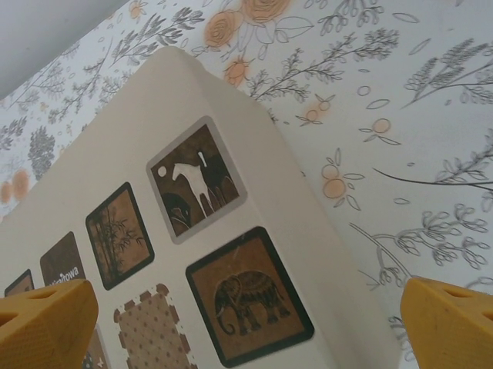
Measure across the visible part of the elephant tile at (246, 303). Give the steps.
True size ≈ 3.9 cm
Edges: (219, 248), (271, 352)
Apparent size = √((271 − 219)² + (352 − 248)²) = 116 px
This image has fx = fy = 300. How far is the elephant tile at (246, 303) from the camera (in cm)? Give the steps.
Distance from the camera = focal length × true size / apparent size = 300 × 3.9 / 116 = 10.1 cm
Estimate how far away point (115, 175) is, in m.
0.142
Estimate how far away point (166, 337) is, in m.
0.122
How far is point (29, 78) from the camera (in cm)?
39.7
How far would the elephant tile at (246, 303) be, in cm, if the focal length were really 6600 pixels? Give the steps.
Distance from the camera = focal length × true size / apparent size = 6600 × 3.9 / 116 = 221.9 cm
